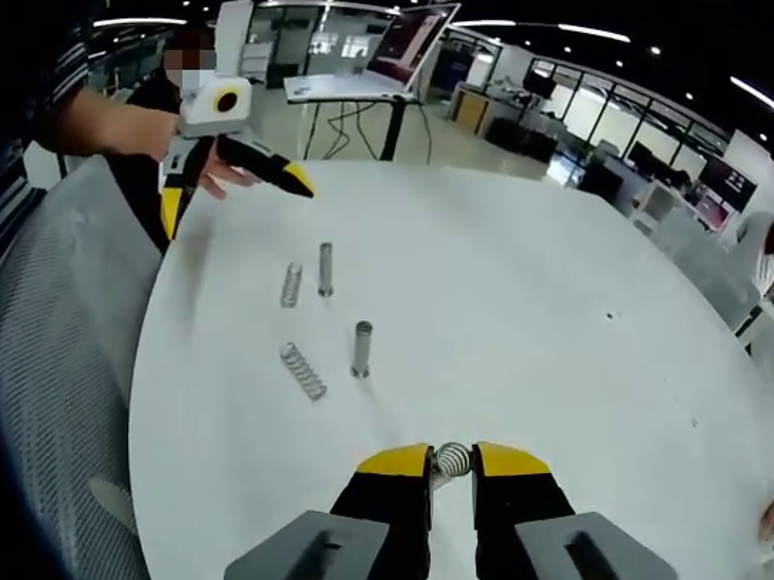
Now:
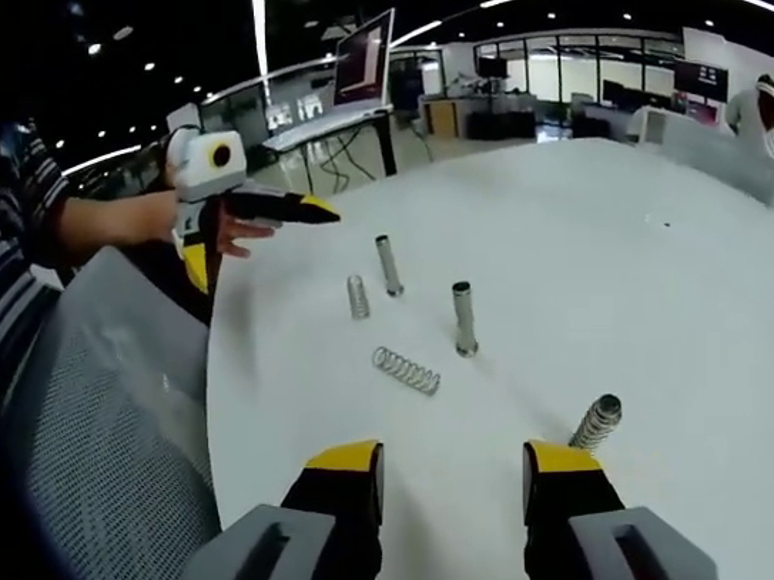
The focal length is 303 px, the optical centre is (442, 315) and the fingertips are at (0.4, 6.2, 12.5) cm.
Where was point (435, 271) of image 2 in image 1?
[368, 283]
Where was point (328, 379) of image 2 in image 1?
[242, 354]
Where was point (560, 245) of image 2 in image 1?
[494, 302]
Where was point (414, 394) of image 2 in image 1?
[303, 395]
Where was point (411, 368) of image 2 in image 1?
[307, 372]
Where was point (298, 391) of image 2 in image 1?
[217, 355]
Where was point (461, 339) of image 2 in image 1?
[355, 363]
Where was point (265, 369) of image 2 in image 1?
[199, 323]
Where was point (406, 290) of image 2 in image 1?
[334, 294]
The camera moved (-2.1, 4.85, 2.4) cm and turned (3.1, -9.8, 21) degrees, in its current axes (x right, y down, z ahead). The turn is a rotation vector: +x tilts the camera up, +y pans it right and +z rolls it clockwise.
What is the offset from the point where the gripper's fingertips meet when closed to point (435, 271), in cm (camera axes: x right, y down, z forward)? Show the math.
Match in image 1: (368, 283)
Lens distortion: small
Corrected for the turn = (368, 283) rotated by (-3.1, 9.8, -21) degrees = (417, 318)
Disparity in y = 318 − 271 = 47 px
Pixels from centre = 318 − 315 = 3 px
Depth = (focal length × move down − pixels from centre × move ahead) / disparity = (303 × 4.85 − 3 × 2.4) / 47 = (1469.55 − 7.2) / 47 = 1462.35 / 47 = 31.1 cm
Right of the camera = (x − centre x) × depth / focal length = (435 − 442) × 31.1 / 303 = -0.7 cm
Down from the camera = (y − centre y) × depth / focal length = (271 − 315) × 31.1 / 303 = -4.5 cm
From the fingertips = (right, down, depth) − fingertips = (-0.7, -4.5, 31.1) − (0.4, 6.2, 12.5) = (-1.1, -10.7, 18.6) cm
Would the fingertips close on that exact spot? no
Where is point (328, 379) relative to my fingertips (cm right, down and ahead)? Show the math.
Match in image 1: (242, 354)
Lens distortion: too large to triangulate
Estimated depth ≈ 21.2 cm
Right of the camera ≈ -8.6 cm
Down from the camera ≈ 4.9 cm
From the fingertips = (right, down, depth) − fingertips = (-8.6, 4.9, 21.2) − (0.4, 6.2, 12.5) = (-9.0, -1.3, 8.7) cm
Would the fingertips close on that exact spot? no
